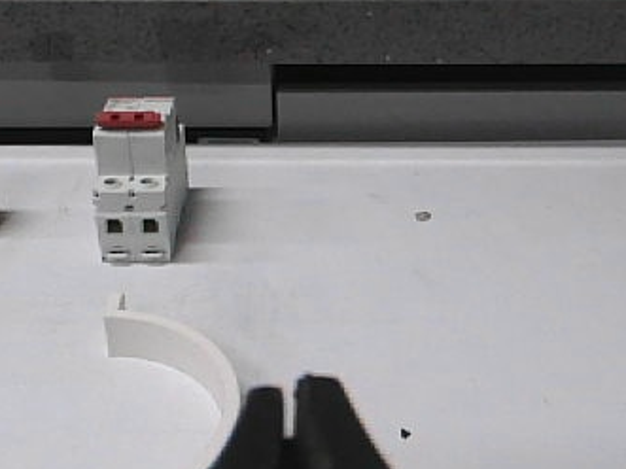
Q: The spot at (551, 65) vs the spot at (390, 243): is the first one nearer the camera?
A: no
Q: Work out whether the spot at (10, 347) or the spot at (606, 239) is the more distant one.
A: spot at (606, 239)
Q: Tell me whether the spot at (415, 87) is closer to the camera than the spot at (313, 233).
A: no
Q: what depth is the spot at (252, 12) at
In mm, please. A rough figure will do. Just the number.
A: 524
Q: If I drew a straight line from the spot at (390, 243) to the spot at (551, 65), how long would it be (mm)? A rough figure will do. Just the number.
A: 174
